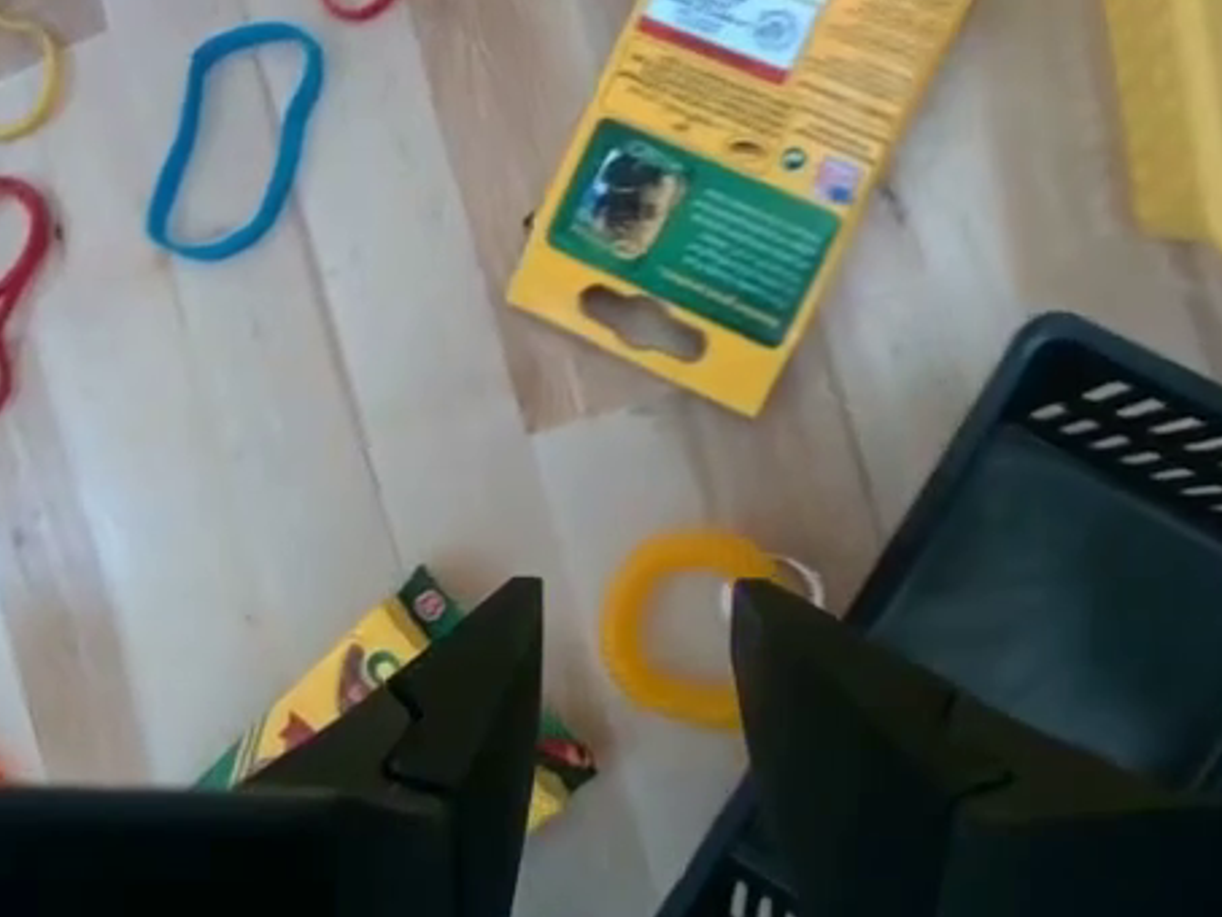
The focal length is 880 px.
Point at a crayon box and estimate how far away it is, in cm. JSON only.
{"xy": [732, 203], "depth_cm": 20.4}
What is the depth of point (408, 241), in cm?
23.4
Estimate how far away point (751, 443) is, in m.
0.218
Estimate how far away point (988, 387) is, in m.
0.155
